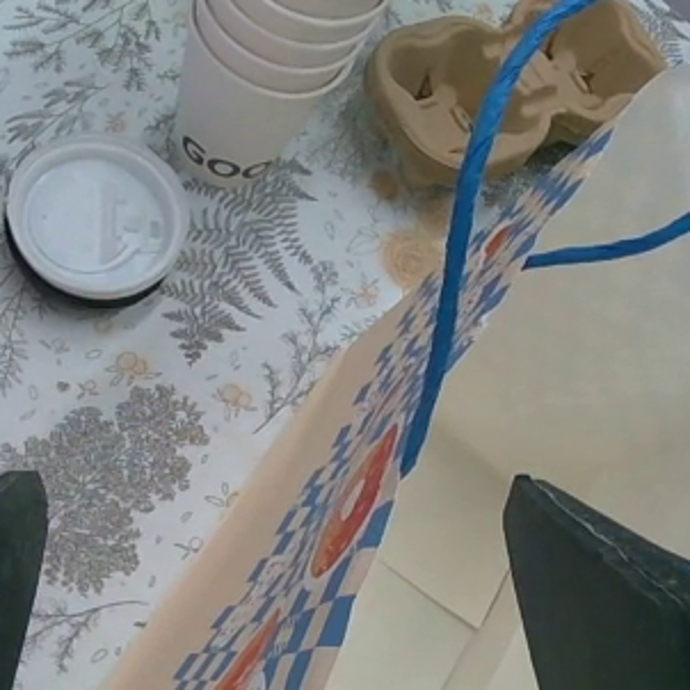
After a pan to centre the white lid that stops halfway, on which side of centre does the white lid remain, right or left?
left
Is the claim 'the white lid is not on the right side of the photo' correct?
yes
